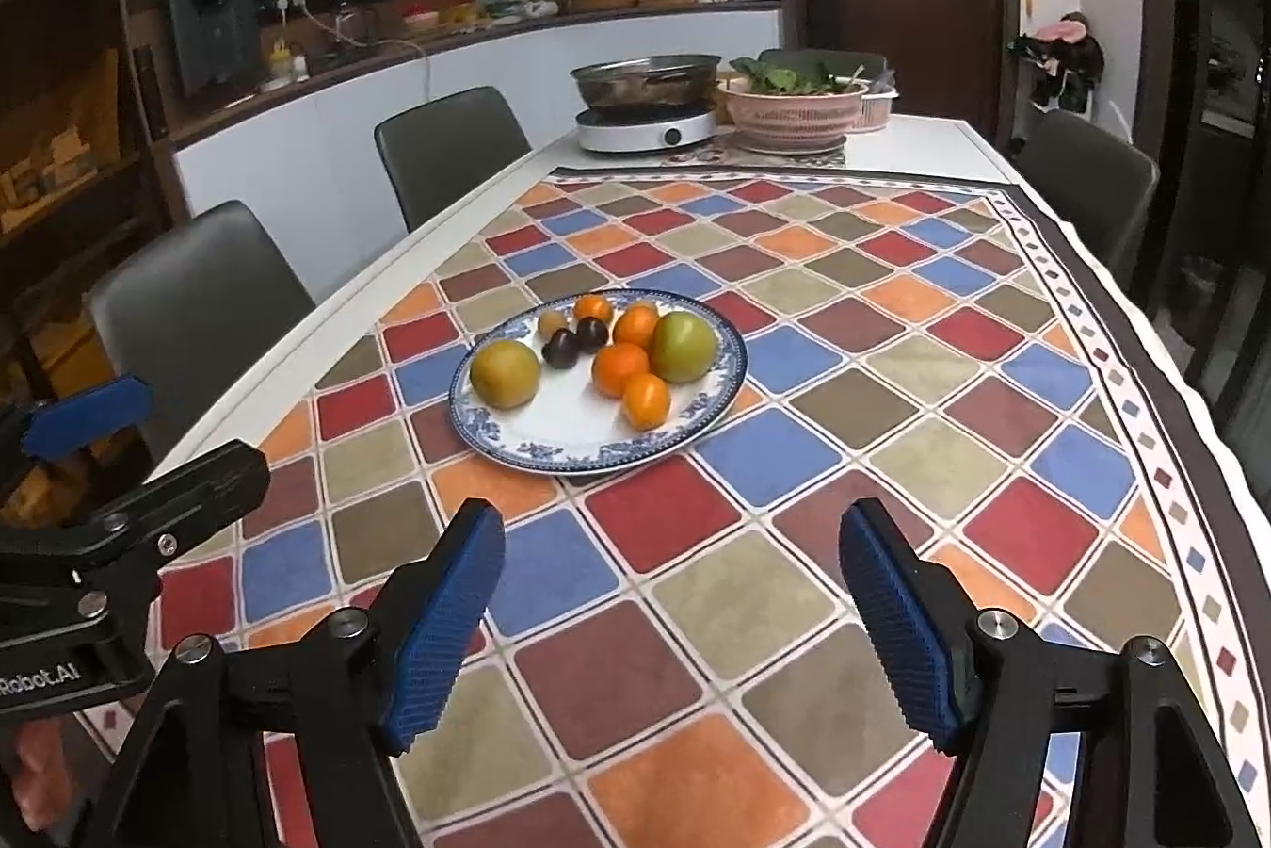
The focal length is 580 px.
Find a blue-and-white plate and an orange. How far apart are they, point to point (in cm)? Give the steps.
Blue-and-white plate: pixel (571, 429), depth ≈ 38.3 cm
Orange: pixel (618, 360), depth ≈ 39.5 cm
Difference in the image plane ≈ 5.5 cm
Depth difference = 39.5 − 38.3 = 1.2 cm
Distance = √(difference in the image plane² + depth difference²) = √(5.5² + 1.2²) = 5.6 cm
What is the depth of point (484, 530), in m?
0.103
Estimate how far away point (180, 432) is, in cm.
64.8
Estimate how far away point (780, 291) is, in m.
0.519
